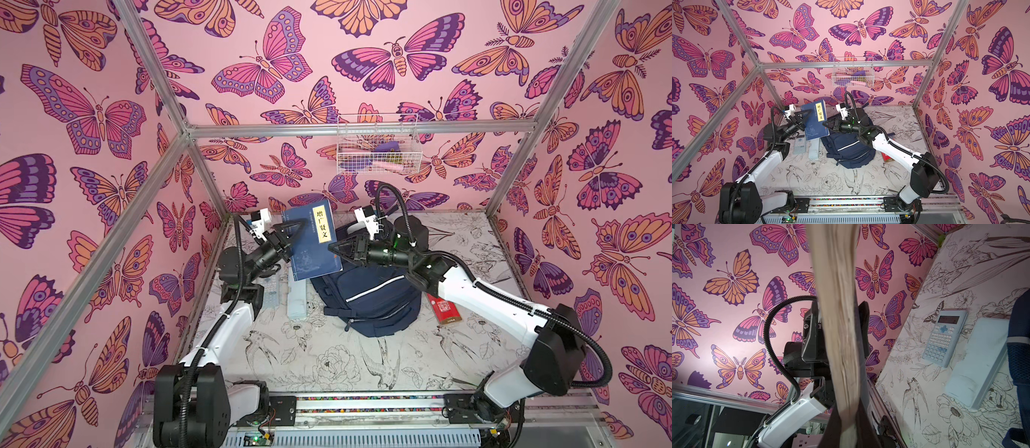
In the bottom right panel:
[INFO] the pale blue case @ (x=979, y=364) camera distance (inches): 11
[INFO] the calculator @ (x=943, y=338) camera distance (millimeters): 385
